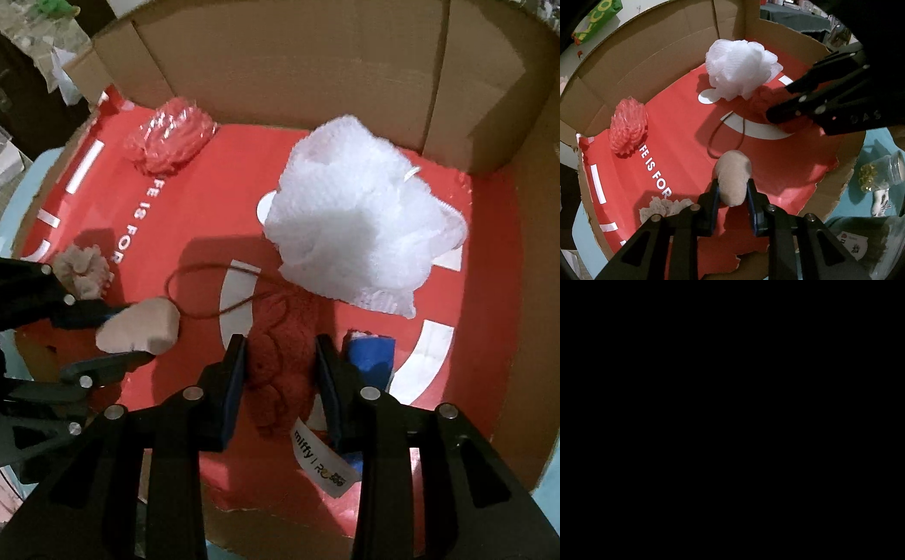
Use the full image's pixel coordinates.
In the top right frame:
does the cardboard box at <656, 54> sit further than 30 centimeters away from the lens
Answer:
Nope.
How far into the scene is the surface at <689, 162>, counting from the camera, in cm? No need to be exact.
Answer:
14 centimeters.
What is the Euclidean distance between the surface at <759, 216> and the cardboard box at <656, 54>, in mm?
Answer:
221 millimeters.
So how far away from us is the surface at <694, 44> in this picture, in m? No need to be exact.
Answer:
0.15 meters.
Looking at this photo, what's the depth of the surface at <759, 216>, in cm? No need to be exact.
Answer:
7 centimeters.
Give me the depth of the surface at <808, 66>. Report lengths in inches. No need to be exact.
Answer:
6 inches.
